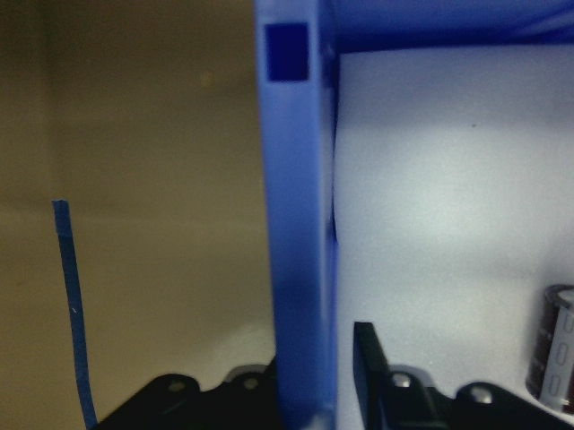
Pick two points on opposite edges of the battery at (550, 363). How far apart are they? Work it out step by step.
Physical span ~ 6.0 cm
Opposite edges: (550, 287), (550, 407)
Apparent span = 407 - 287 = 120 px
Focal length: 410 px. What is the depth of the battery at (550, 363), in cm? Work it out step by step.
Depth = focal length * physical span / apparent span = 410 * 6.0 / 120 = 20.5 cm
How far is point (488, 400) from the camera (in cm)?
10.2
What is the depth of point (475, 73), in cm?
19.6
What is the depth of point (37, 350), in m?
0.28
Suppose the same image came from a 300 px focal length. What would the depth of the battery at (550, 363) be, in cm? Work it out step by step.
Depth = focal length * physical span / apparent span = 300 * 6.0 / 120 = 15.0 cm
